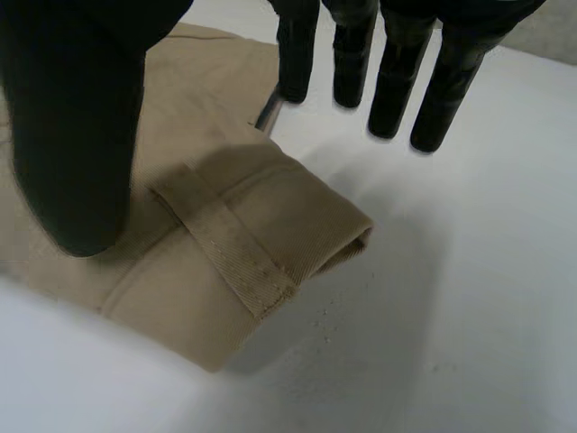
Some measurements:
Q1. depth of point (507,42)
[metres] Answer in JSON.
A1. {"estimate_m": 0.515}

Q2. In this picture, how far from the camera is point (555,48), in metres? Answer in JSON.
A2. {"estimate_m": 0.490}

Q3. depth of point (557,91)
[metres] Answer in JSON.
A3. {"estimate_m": 0.398}

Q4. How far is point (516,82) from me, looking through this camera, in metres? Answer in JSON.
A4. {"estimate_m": 0.402}

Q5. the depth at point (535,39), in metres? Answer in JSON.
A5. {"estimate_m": 0.496}

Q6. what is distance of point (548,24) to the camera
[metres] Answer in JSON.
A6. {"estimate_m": 0.482}

